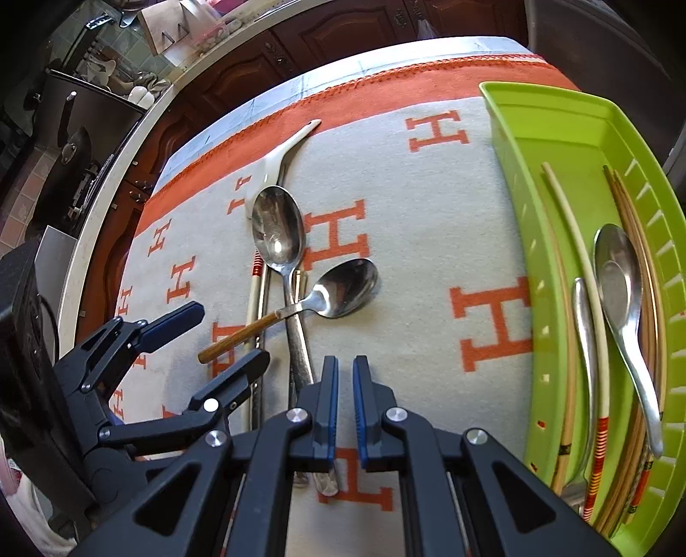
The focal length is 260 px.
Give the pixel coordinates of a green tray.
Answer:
(536, 180)

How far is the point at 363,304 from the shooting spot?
0.484 ft

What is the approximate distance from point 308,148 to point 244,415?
8.77 inches

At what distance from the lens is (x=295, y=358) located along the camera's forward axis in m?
0.15

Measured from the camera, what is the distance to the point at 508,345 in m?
0.11

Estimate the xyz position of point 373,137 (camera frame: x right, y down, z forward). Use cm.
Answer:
(2.4, -12.7, 18.4)

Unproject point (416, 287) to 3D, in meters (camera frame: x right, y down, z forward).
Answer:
(0.039, -0.004, 0.139)

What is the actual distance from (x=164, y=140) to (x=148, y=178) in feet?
0.48

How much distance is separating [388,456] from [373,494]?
76mm

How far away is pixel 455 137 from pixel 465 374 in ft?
0.53

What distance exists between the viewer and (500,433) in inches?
3.91

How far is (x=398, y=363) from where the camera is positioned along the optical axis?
0.13 metres

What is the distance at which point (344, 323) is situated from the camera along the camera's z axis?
149 millimetres

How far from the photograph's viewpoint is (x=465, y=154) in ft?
0.49

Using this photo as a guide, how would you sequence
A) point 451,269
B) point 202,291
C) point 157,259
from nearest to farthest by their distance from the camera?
point 451,269, point 202,291, point 157,259

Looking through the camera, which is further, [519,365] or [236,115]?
[236,115]

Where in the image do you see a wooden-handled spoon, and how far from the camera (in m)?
[326,296], 0.151 m

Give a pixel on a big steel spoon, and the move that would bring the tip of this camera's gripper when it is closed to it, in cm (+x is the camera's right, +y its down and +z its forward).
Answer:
(279, 232), offset (-4.4, -7.9, 3.8)

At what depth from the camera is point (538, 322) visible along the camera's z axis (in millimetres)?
96

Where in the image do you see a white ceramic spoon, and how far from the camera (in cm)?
(273, 163), 19.5 cm

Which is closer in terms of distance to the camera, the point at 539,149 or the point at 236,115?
the point at 539,149
